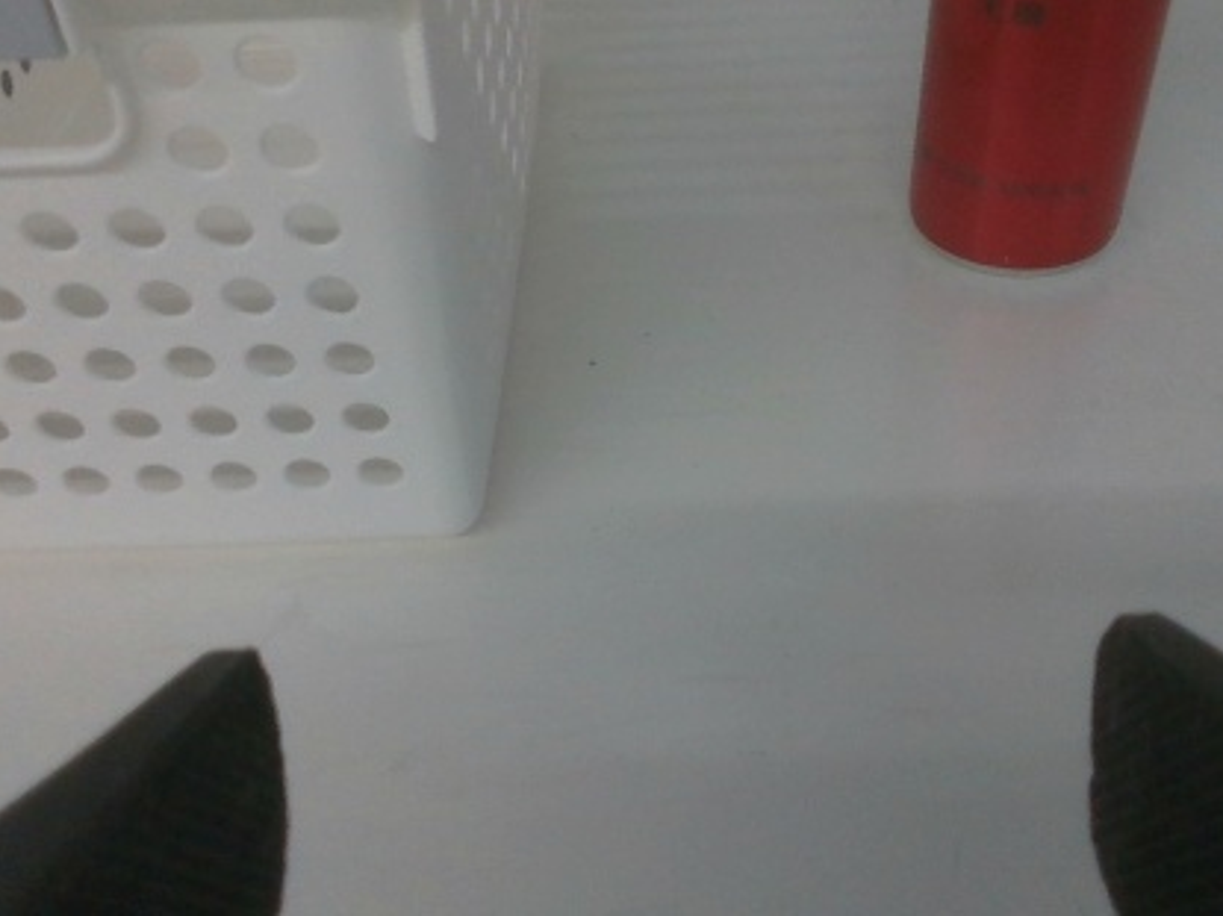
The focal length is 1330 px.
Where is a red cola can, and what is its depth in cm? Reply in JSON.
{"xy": [1041, 63], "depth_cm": 30.4}
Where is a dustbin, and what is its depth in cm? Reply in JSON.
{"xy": [219, 357], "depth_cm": 25.6}
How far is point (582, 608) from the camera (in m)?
0.280
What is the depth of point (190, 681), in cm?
10.5
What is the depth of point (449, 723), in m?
0.259
